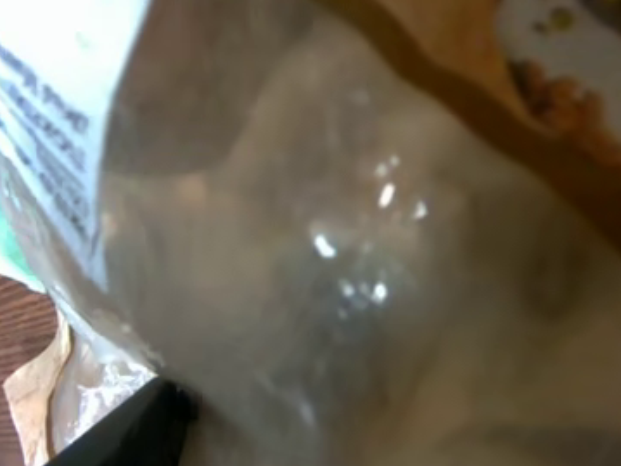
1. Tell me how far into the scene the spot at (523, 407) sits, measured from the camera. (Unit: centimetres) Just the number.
7.9
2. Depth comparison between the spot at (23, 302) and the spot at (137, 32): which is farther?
spot at (23, 302)
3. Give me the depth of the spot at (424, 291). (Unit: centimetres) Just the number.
8.0
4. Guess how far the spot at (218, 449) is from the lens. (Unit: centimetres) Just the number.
9.5
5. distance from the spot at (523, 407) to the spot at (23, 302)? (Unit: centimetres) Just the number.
14.0
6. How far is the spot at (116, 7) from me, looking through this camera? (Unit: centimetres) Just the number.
9.0
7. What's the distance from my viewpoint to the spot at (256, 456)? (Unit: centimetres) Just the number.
9.5
